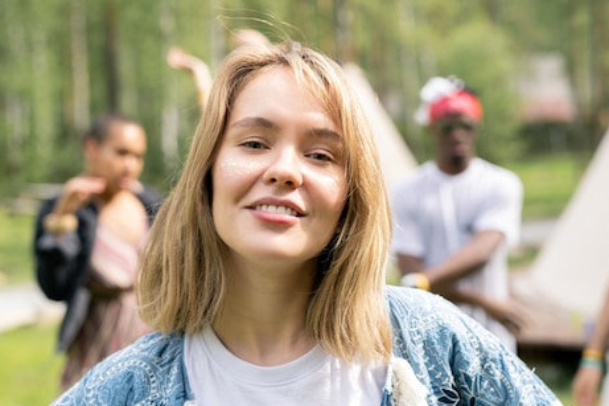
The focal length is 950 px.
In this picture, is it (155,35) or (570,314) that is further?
(155,35)

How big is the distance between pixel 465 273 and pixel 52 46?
2432 cm

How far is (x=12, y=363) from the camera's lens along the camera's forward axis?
844 centimetres

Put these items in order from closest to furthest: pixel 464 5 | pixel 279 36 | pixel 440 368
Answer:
pixel 440 368 < pixel 279 36 < pixel 464 5

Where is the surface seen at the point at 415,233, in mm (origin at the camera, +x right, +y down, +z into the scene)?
(486, 133, 4160)

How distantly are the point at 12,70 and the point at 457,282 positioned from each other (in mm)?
21342

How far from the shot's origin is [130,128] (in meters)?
4.26

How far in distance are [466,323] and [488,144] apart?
24452 millimetres

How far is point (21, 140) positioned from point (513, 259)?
14705 mm

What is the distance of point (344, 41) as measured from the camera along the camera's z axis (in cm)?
2580

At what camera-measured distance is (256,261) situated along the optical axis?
1515mm

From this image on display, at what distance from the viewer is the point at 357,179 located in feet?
5.11

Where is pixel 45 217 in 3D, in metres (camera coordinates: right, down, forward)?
(-1.12, 0.06, 4.16)

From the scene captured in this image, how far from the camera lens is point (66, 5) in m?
25.5

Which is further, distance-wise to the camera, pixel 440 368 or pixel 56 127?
pixel 56 127

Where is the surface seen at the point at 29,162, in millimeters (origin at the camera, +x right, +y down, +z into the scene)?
(-6882, -1029, 24043)

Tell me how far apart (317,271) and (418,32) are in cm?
2681

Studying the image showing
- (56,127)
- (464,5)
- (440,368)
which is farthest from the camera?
(464,5)

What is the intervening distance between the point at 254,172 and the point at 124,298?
2804 millimetres

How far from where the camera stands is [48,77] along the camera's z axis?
79.4 ft

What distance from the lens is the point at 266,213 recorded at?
4.85 feet

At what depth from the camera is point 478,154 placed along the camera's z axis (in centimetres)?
2630

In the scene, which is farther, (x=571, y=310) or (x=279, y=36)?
(x=571, y=310)
